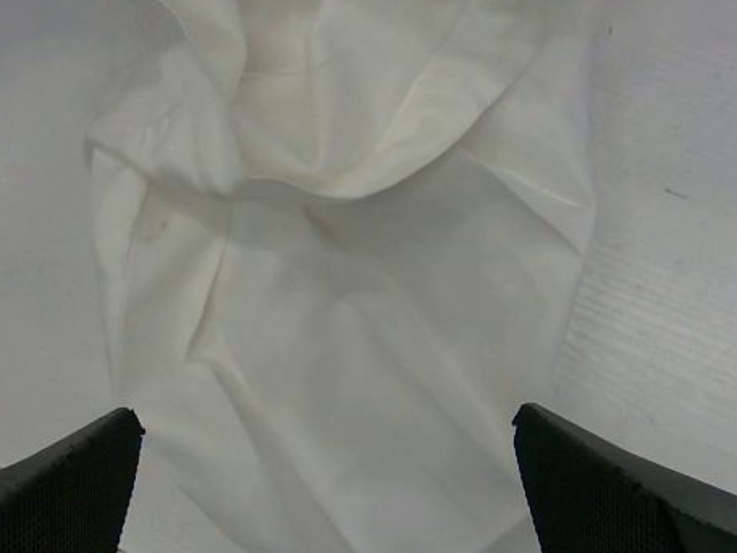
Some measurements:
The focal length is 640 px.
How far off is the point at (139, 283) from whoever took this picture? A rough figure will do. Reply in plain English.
The distance from the camera to the point at (139, 283) is 276 mm.
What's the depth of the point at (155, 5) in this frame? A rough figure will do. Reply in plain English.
The range from the camera to the point at (155, 5) is 205 mm.
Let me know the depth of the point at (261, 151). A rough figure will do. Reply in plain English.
The range from the camera to the point at (261, 151) is 223 mm.
